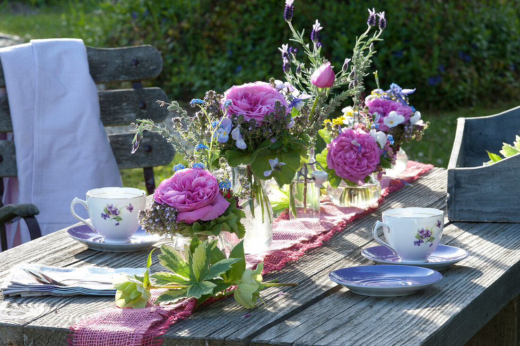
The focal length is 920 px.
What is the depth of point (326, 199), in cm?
160.4
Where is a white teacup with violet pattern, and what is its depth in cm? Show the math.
Location: (113, 211)
Opposite edges: (70, 211), (143, 208)
Apparent size = sqrt((143 - 70)^2 + (211 - 208)^2) = 73 px
Physical size ≈ 10.8 cm
Distance from the camera = focal length * physical size / apparent size = 920 * 10.8 / 73 = 136.1 cm
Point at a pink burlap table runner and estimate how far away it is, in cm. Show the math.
Location: (274, 259)
Opposite edges: (71, 342), (432, 166)
Apparent size = sqrt((432 - 71)^2 + (342 - 166)^2) = 402 px
Physical size ≈ 55.5 cm
Distance from the camera = focal length * physical size / apparent size = 920 * 55.5 / 402 = 127.0 cm
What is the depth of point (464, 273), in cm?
122.6
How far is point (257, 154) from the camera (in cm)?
123.7
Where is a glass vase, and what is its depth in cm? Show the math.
Location: (253, 215)
Opposite edges: (246, 166), (254, 252)
Apparent size = sqrt((254 - 246)^2 + (252 - 166)^2) = 86 px
Physical size ≈ 12.3 cm
Distance from the camera = focal length * physical size / apparent size = 920 * 12.3 / 86 = 131.6 cm
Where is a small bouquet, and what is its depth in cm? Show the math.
Location: (193, 205)
Opposite edges: (140, 211), (238, 205)
Apparent size = sqrt((238 - 140)^2 + (211 - 205)^2) = 98 px
Physical size ≈ 12.6 cm
Distance from the camera = focal length * physical size / apparent size = 920 * 12.6 / 98 = 118.3 cm
